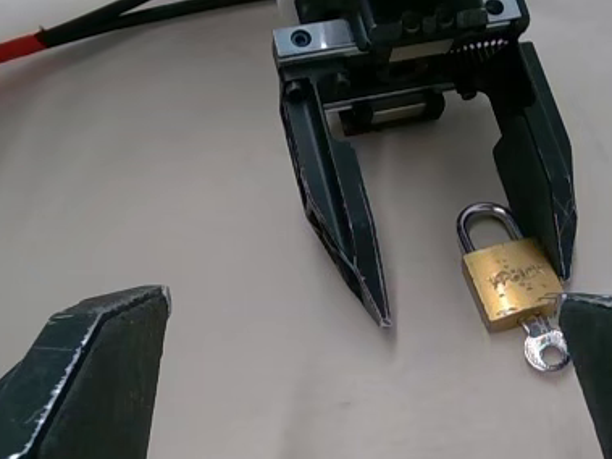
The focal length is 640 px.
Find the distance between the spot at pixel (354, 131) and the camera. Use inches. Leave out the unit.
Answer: 8.5
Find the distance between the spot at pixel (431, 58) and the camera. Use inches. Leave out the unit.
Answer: 7.5
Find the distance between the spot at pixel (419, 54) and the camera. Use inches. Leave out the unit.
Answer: 7.3
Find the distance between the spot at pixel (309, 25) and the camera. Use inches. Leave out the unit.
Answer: 7.1
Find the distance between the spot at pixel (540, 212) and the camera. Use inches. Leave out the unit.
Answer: 7.2
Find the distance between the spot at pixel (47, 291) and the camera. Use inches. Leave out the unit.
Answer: 7.6
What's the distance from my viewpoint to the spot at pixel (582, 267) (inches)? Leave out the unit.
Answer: 7.0
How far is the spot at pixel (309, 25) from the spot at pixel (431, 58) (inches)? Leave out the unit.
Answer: 1.5
